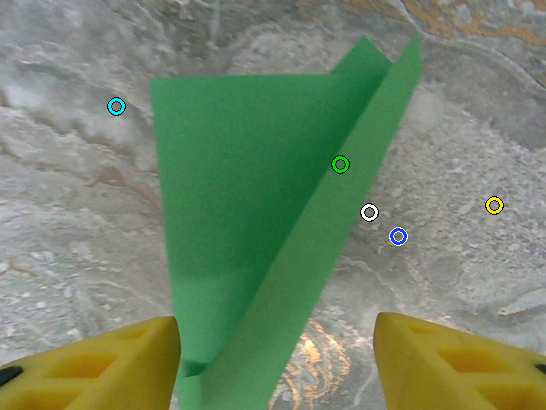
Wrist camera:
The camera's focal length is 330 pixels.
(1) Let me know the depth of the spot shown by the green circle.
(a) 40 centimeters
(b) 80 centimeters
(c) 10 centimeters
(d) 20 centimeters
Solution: c
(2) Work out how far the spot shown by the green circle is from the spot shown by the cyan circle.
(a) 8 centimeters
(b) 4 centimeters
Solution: a
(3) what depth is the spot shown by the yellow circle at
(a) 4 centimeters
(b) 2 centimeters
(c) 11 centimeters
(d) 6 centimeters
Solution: c
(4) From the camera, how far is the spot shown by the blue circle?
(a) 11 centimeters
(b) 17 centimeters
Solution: a
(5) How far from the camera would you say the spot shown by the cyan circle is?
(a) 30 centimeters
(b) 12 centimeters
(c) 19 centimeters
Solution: b
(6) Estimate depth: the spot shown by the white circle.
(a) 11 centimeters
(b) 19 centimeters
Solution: a
